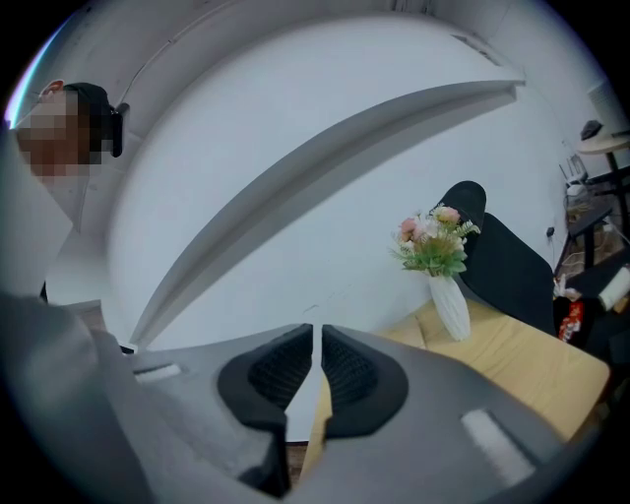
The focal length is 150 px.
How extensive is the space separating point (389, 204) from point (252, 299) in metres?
0.75

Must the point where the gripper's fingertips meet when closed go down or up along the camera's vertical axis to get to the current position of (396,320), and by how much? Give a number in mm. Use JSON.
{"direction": "down", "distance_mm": 238}

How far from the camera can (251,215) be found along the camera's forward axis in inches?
26.27

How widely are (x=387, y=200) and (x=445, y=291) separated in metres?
0.42

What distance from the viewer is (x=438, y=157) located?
0.52 m

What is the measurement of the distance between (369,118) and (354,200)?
358 millimetres

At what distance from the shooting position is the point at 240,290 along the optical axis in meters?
0.68

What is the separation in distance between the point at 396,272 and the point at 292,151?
0.60 m

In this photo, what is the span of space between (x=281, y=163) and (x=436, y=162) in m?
0.70

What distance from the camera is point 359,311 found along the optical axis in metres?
0.58

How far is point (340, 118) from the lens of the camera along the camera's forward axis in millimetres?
430

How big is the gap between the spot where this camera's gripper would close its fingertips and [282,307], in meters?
0.59

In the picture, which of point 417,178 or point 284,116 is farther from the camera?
point 417,178

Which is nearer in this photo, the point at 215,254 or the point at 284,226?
the point at 284,226

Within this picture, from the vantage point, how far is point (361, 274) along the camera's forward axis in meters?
0.58

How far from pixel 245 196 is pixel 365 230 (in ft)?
1.64

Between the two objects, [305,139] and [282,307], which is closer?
[305,139]

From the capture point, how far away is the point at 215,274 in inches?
27.87

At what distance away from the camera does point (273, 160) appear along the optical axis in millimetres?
469

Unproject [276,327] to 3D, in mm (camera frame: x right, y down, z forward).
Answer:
(-188, 358, 644)

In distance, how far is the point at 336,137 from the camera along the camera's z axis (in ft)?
1.65

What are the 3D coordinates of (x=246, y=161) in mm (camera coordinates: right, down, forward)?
(-266, -342, 490)

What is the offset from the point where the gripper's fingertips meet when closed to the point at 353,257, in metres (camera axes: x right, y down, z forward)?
(0.158, -0.028, 0.480)

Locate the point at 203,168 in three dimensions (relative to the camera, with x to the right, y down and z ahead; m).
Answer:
(-0.520, -0.380, 0.537)

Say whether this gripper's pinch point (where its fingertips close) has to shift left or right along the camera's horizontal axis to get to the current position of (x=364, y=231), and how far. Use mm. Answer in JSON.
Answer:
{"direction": "right", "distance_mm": 202}
